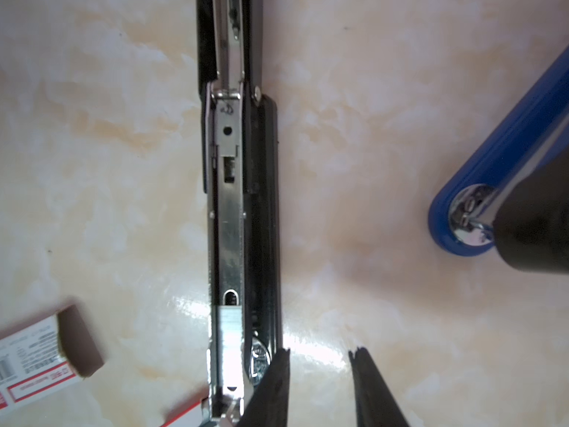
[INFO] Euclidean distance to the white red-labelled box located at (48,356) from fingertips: 16.1 centimetres
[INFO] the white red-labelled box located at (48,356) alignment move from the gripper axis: left: 15.3 centimetres, down: 3.9 centimetres
